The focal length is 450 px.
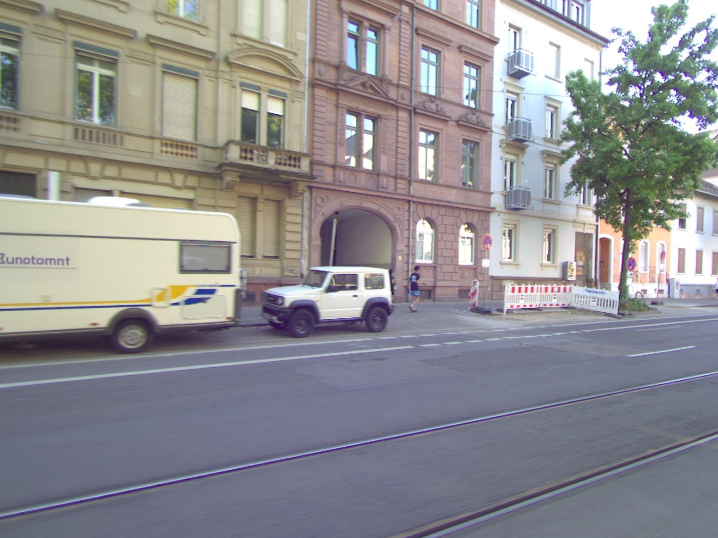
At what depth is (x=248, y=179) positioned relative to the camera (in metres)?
16.4

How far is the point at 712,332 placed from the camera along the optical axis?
485 inches

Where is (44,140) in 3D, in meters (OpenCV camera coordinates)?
(-8.98, -3.54, 13.54)

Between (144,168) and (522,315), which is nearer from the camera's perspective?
(144,168)

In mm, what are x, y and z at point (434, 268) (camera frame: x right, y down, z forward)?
(3548, -38, 20874)

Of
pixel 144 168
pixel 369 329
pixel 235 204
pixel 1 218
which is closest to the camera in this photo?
pixel 1 218

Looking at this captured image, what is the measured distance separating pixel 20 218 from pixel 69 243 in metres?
0.78

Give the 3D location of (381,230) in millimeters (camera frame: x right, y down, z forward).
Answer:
(1071, -1717, 20749)

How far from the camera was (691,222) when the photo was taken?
33.7 m

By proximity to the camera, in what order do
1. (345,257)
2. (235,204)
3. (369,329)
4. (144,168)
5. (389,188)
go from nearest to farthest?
(369,329) < (144,168) < (235,204) < (389,188) < (345,257)

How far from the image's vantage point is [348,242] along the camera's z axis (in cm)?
2346

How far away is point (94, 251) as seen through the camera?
8.66 meters

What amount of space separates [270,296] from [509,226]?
633 inches

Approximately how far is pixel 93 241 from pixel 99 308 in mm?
1216

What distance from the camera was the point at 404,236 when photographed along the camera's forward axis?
19.9m

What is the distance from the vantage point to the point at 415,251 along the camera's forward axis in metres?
21.2

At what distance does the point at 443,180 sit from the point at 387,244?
13.2 feet

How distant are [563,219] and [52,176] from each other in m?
23.9

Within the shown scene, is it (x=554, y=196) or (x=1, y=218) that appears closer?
(x=1, y=218)

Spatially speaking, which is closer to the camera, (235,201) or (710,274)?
(235,201)

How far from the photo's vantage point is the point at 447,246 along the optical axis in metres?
21.3

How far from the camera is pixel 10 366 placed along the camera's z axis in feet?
25.1

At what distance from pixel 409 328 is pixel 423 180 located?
9.48 meters
